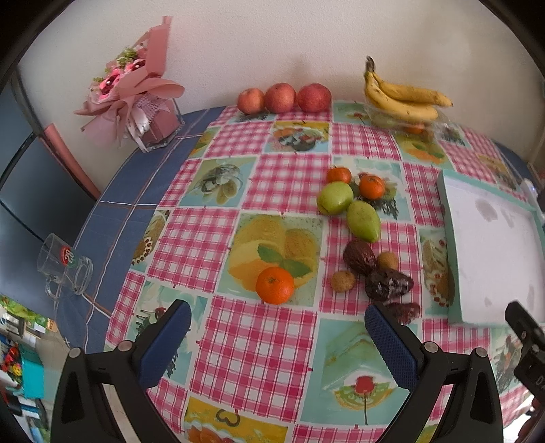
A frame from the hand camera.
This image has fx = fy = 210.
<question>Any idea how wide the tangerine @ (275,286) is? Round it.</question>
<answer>4 cm.</answer>
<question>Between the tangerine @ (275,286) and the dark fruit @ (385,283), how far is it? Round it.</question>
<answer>11 cm.</answer>
